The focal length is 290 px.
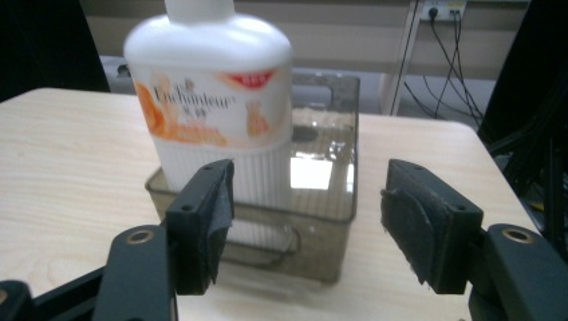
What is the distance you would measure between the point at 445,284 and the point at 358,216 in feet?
0.74

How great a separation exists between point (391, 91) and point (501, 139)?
574 millimetres

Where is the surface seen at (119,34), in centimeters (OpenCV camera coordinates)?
(-94.9, -73.4, 167.5)

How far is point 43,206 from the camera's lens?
1.027ft

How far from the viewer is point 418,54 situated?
56.02 inches

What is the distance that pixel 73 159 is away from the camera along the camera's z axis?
381 millimetres

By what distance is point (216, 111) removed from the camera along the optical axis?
0.536ft

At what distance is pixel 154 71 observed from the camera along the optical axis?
0.519 feet

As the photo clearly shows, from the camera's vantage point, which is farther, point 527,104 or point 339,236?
point 527,104

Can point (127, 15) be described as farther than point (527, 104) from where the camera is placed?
Yes

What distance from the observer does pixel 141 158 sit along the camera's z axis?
380 mm

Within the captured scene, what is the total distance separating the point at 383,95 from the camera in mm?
1629

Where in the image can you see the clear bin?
[322,230]

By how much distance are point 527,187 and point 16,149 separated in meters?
1.54

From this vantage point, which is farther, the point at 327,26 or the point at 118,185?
the point at 327,26

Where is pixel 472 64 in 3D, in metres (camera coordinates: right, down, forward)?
(0.922, -0.468, 1.413)

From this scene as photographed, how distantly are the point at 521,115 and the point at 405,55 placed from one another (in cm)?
56.6

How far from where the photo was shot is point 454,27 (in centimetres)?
132.7
